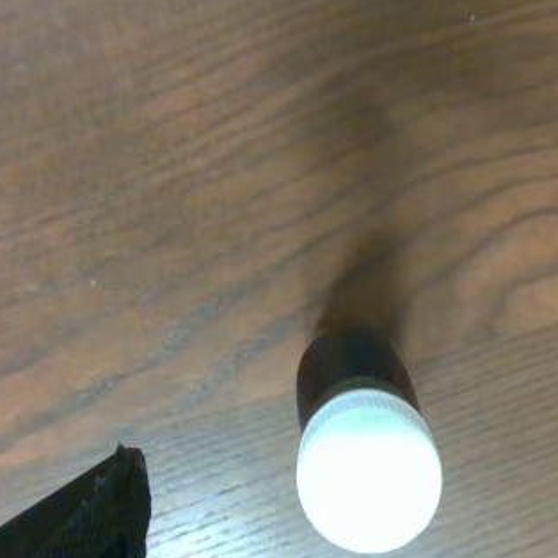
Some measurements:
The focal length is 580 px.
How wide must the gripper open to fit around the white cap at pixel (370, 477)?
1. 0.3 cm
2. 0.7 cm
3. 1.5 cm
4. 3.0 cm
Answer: 4
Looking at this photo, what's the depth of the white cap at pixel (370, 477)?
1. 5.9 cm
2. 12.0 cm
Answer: 2
